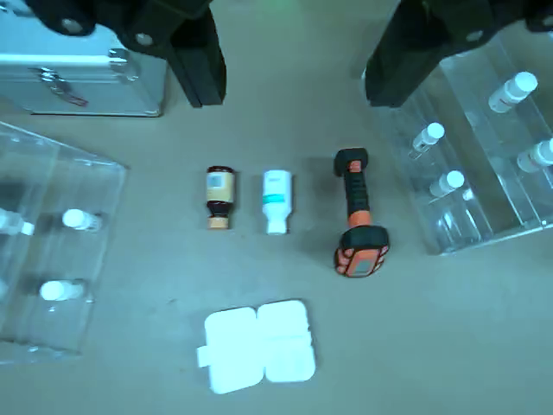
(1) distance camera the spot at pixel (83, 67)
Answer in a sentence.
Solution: The estimated depth of the spot at pixel (83, 67) from the camera is 459 mm.
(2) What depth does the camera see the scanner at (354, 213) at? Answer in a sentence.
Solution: In camera coordinates, the scanner at (354, 213) has a depth of 481 mm.
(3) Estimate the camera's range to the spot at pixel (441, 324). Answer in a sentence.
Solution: The distance from the camera to the spot at pixel (441, 324) is 519 mm.
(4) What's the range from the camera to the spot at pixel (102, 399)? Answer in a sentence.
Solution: Measured from the camera, the spot at pixel (102, 399) is 492 mm away.
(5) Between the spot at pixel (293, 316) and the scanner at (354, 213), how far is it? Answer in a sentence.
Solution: The segment joining the scanner at (354, 213) and the spot at pixel (293, 316) has a length of 176 mm.
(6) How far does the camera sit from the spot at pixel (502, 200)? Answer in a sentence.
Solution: The range from the camera to the spot at pixel (502, 200) is 567 mm.
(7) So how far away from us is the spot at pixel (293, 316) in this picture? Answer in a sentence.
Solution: The spot at pixel (293, 316) has a depth from the camera of 495 mm.
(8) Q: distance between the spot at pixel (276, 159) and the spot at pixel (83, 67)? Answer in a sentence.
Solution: The straight-line distance between the spot at pixel (276, 159) and the spot at pixel (83, 67) is 316 mm.
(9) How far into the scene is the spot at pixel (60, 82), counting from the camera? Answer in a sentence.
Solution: Measured from the camera, the spot at pixel (60, 82) is 492 mm away.
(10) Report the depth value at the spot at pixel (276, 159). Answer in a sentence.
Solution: In camera coordinates, the spot at pixel (276, 159) has a depth of 583 mm.
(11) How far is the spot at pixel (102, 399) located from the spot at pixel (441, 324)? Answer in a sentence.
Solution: In the real scene, the spot at pixel (102, 399) and the spot at pixel (441, 324) are separated by 527 mm, point to point.
